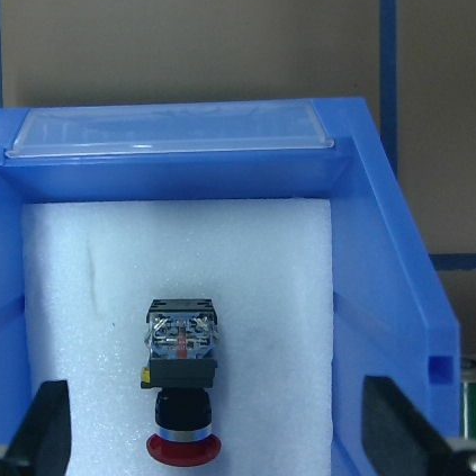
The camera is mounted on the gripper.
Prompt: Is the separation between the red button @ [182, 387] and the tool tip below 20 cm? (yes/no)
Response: Yes

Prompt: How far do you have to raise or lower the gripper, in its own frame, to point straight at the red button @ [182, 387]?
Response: 4.4 cm down

